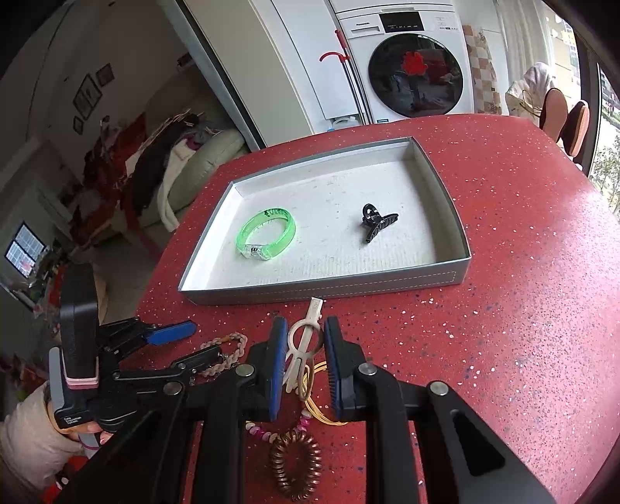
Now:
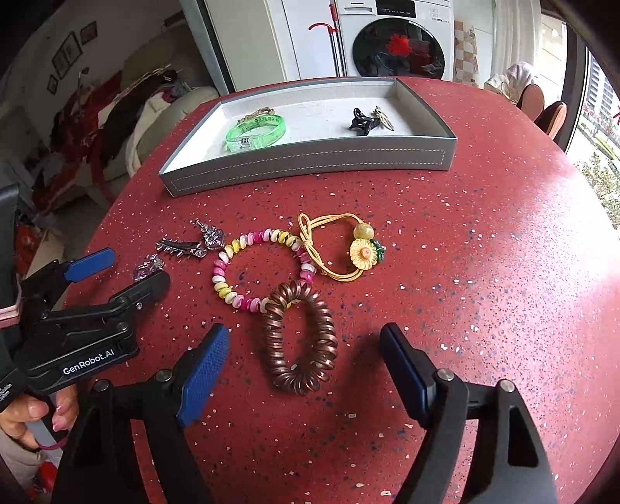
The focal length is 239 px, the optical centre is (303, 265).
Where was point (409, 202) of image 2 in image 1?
[410, 339]
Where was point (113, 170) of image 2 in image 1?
[147, 218]
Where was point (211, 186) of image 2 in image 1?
[228, 303]
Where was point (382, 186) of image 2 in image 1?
[386, 317]
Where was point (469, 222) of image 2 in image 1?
[470, 357]
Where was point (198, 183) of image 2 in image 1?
[216, 301]
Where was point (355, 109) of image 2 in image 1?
[366, 206]
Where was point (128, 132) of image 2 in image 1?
[157, 181]
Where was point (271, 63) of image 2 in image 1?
[289, 103]
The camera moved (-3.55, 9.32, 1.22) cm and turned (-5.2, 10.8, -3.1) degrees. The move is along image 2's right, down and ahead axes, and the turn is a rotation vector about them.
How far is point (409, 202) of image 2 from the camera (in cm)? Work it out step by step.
Same point in image 1: (410, 339)
Lens distortion: too large to triangulate
Estimated depth ~ 16.8 cm
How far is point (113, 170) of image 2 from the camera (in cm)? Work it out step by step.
Same point in image 1: (147, 218)
Lens distortion: too large to triangulate
Estimated depth ~ 85.5 cm
